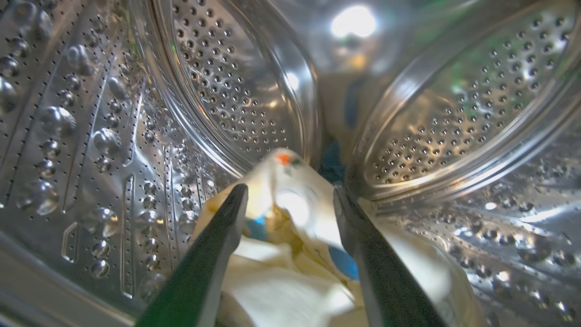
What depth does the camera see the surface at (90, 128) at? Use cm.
20.0 cm.

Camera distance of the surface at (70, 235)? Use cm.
16.8 cm.

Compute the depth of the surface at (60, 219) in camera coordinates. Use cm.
16.5 cm.

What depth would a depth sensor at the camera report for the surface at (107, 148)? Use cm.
21.2 cm.

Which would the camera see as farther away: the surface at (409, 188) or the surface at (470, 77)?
The surface at (409, 188).

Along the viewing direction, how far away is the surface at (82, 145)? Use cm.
19.3 cm.

